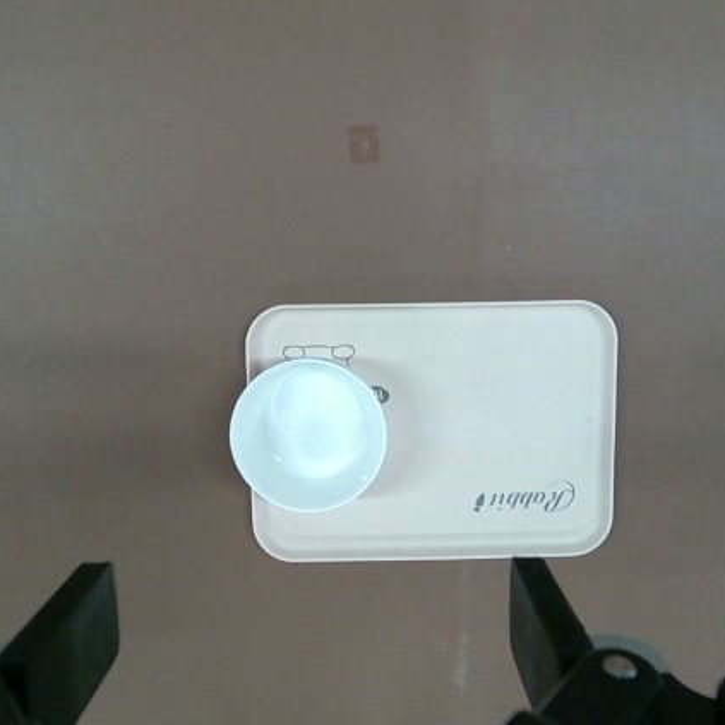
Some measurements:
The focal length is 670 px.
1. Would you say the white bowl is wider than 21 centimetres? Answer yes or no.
no
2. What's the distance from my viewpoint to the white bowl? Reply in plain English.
Its depth is about 54.4 centimetres.
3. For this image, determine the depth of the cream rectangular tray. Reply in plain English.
The camera is 55.7 centimetres from the cream rectangular tray.
